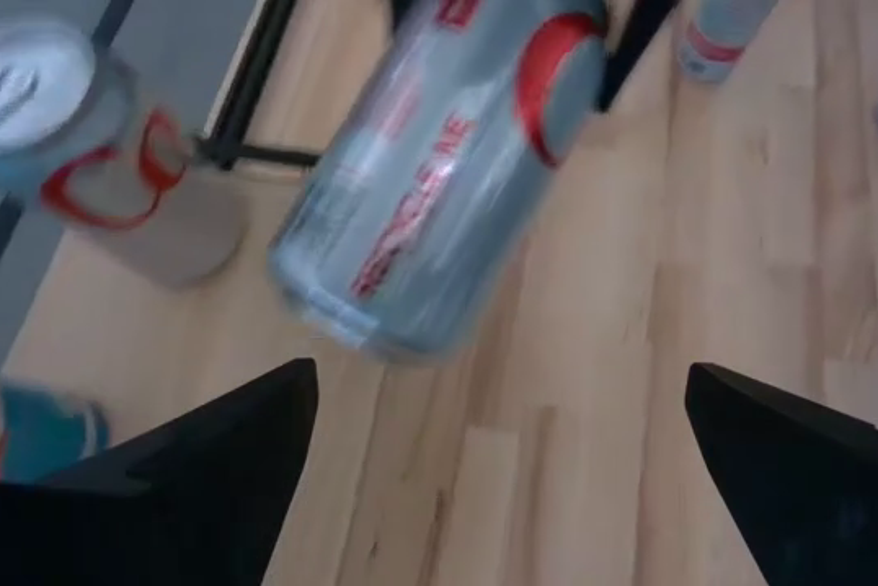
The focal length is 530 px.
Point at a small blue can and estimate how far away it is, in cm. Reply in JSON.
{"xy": [20, 431], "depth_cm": 20.2}
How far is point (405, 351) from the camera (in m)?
0.137
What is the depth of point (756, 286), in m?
0.443
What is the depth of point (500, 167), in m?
0.139
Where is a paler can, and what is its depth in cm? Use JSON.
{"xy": [61, 133], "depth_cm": 17.2}
